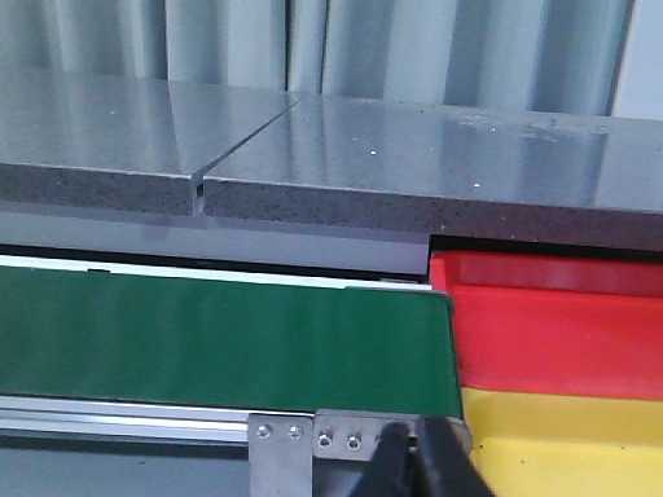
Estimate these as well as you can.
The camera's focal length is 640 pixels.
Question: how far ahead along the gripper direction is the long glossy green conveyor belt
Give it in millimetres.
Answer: 243

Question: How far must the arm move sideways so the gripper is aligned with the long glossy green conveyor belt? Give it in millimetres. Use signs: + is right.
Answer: -194

